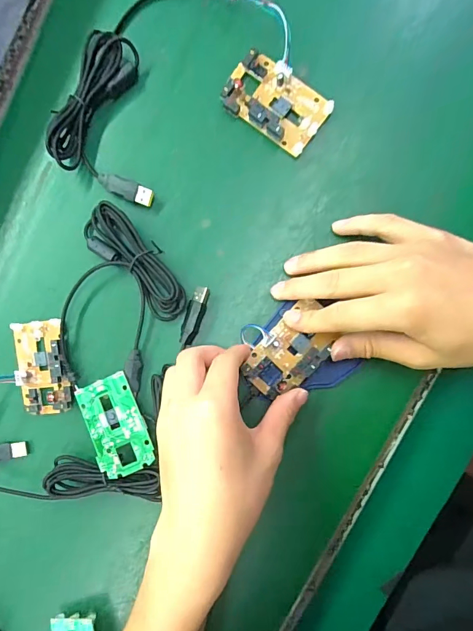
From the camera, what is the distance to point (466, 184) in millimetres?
323

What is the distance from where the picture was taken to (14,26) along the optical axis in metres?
0.349

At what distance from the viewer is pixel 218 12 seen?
34.2 cm

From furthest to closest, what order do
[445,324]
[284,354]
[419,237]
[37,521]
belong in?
[37,521], [284,354], [419,237], [445,324]

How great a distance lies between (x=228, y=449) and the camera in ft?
0.730

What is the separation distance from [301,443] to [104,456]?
6.25 inches

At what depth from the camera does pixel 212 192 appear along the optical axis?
0.331m

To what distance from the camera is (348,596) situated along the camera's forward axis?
0.292 metres

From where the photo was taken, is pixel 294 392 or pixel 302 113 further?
pixel 302 113

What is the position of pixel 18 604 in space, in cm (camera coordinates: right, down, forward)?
(-20.3, 27.0, 31.2)

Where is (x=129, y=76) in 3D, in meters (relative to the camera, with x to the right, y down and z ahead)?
(-0.087, -0.185, 0.332)

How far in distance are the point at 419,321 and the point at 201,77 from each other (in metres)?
0.255

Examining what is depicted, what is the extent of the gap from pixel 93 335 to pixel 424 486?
292 millimetres

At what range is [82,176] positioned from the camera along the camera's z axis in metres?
0.342

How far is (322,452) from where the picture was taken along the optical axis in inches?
12.02

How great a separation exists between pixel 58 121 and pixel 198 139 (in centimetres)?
11.0

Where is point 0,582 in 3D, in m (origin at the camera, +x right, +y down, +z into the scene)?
(-0.219, 0.248, 0.312)

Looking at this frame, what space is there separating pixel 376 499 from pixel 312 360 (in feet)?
0.407

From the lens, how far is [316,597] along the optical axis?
0.294m

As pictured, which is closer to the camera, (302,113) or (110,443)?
(110,443)

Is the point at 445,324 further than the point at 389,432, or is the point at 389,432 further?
the point at 389,432

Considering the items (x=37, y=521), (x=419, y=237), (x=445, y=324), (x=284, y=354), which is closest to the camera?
(x=445, y=324)

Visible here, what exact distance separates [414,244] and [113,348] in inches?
9.33
